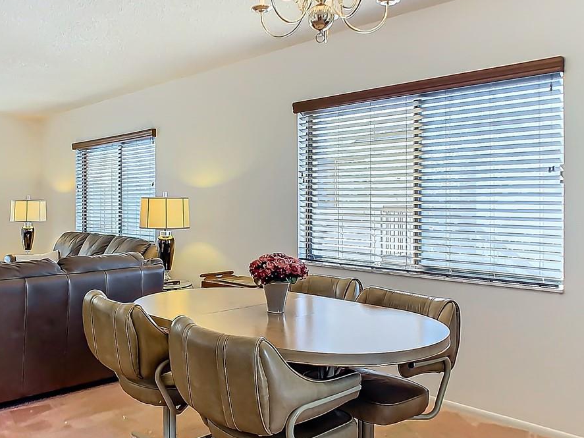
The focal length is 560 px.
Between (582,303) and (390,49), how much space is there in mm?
1938

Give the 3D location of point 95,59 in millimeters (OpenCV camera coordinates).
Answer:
(-1728, -1398, 4695)

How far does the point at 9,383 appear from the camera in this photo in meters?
3.27

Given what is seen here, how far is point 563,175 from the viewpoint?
129 inches

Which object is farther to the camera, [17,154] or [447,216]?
[17,154]

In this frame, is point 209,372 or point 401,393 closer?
point 209,372

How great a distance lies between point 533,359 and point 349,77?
2.16 meters

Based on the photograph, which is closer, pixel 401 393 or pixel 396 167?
pixel 401 393

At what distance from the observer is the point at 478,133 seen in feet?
11.7

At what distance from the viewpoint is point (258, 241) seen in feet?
15.7

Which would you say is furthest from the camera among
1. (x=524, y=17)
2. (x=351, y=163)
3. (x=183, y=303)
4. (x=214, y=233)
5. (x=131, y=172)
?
(x=131, y=172)

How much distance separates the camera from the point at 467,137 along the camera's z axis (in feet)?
11.9

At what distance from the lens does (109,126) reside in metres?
6.51

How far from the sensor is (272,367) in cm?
181

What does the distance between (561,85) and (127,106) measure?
4.50 metres

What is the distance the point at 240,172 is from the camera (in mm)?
4935

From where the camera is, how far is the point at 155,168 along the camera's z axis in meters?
5.87

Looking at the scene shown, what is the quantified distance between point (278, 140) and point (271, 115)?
232 mm

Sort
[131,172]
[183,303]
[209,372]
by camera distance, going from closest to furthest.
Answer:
[209,372] → [183,303] → [131,172]

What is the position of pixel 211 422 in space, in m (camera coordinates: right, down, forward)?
(-0.31, 0.75, 2.08)

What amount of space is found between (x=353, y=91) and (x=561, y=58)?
4.35 feet

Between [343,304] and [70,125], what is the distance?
5762 millimetres

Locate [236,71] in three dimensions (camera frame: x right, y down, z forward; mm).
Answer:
(-514, -1317, 4968)
